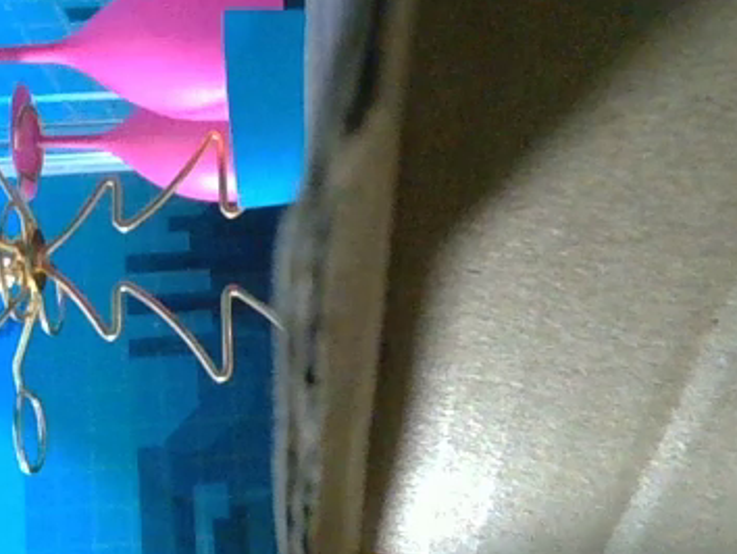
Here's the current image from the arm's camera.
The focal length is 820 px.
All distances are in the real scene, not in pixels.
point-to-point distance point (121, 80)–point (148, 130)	3 inches
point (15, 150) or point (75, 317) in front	point (15, 150)
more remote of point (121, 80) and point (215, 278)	point (215, 278)
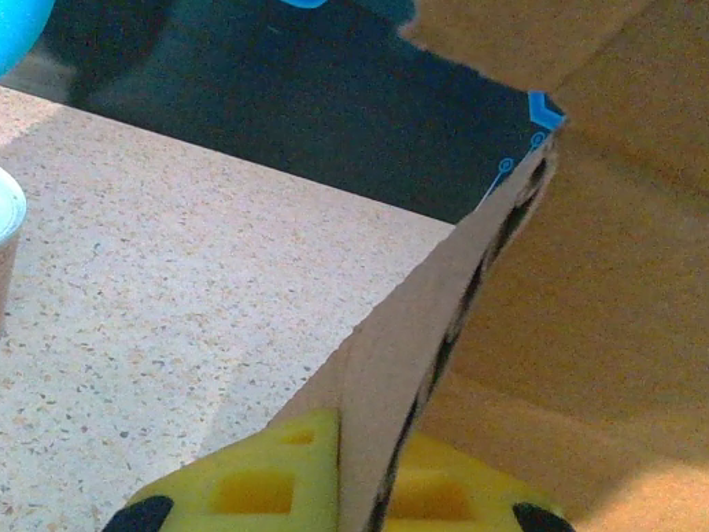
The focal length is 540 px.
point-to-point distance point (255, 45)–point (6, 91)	8 inches
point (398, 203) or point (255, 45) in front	point (255, 45)
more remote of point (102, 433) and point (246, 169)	point (246, 169)
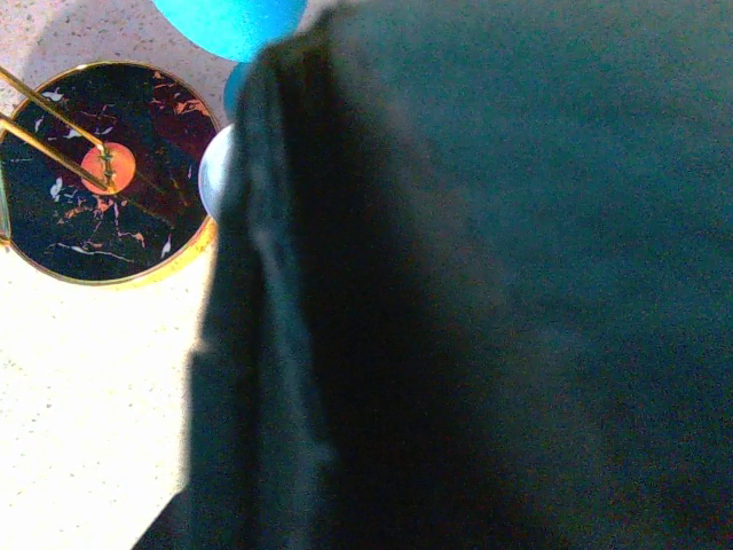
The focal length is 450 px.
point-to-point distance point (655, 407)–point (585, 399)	1 inch
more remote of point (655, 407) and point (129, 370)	point (129, 370)
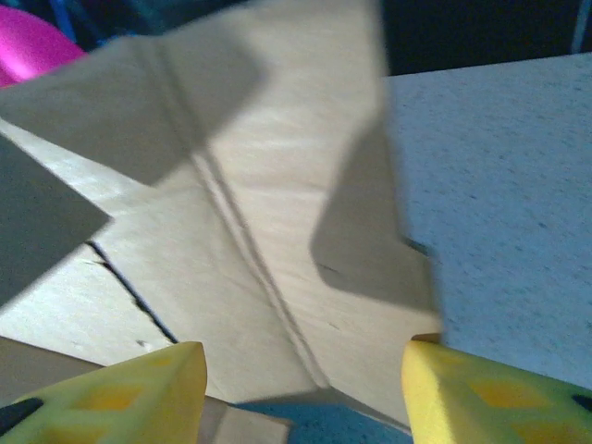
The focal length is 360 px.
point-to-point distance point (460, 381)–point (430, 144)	13 inches
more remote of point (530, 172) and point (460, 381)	point (530, 172)
